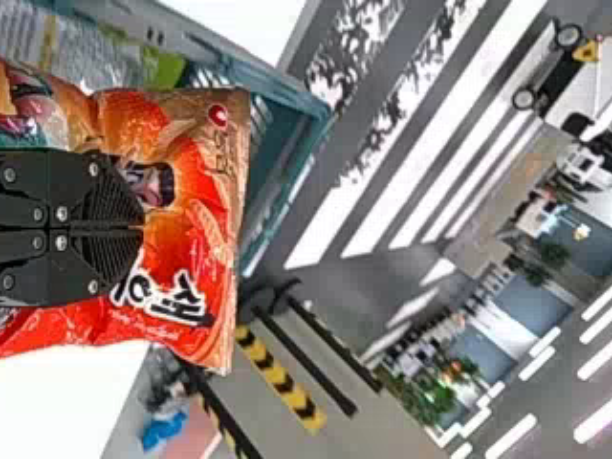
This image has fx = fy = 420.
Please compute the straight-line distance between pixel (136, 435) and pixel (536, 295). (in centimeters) Roughly 1297.6cm.
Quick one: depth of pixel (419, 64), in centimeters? Roughly 224.1cm.
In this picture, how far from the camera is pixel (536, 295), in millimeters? Roughly 12891mm.
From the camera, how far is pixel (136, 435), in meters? Roughly 2.665m.
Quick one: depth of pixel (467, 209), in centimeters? Roughly 548.9cm.
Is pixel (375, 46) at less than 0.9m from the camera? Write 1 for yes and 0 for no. 0
